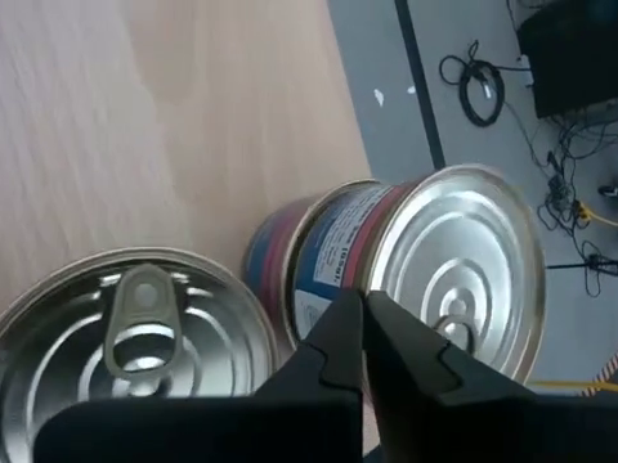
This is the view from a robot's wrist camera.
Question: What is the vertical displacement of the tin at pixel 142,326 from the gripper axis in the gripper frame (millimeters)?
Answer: down by 10

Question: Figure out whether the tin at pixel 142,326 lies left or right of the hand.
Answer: left

